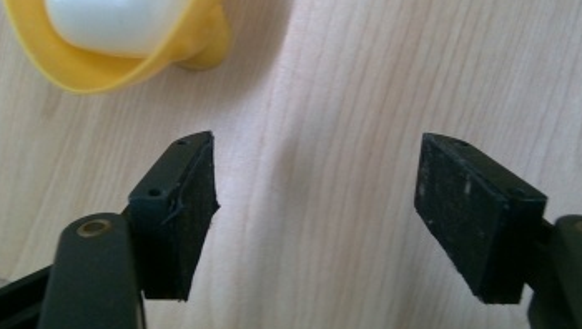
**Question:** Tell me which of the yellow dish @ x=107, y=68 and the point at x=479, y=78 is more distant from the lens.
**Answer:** point at x=479, y=78

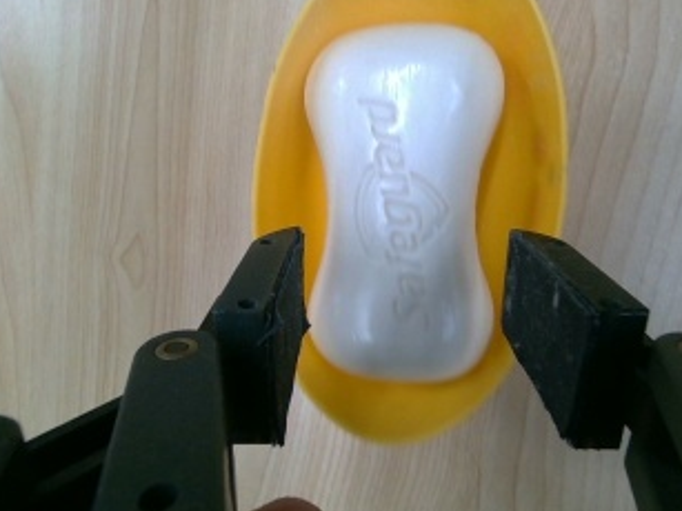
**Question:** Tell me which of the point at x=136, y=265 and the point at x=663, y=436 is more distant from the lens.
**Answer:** point at x=136, y=265

